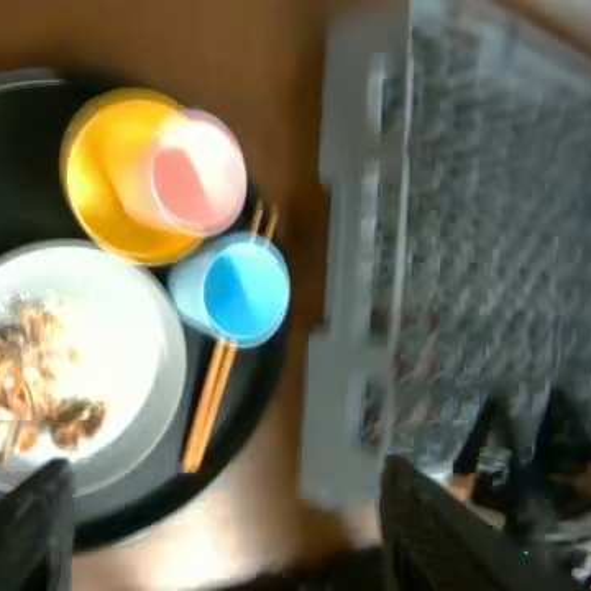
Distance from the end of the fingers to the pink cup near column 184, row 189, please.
approx 28.6 centimetres
